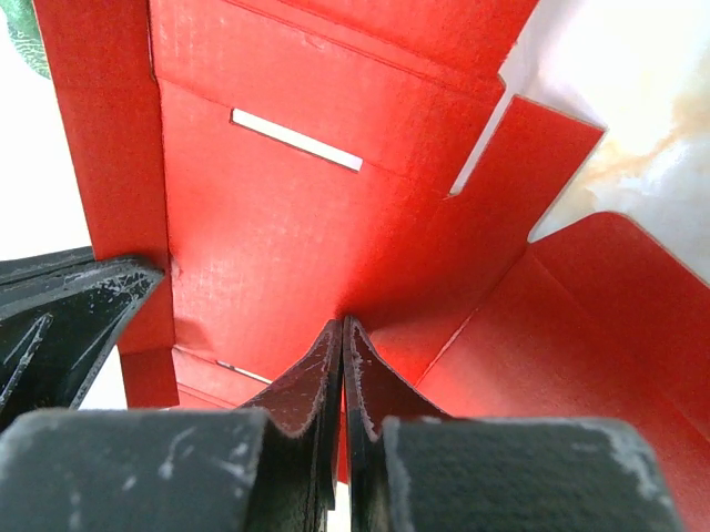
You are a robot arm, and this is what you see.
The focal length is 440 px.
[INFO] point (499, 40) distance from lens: 8.3 centimeters
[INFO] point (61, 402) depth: 15.9 centimeters
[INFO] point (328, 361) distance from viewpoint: 10.3 centimeters
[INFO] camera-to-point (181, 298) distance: 16.4 centimeters
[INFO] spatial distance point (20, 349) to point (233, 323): 6.9 centimeters
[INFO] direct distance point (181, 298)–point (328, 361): 8.6 centimeters
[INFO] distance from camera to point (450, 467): 3.1 centimeters
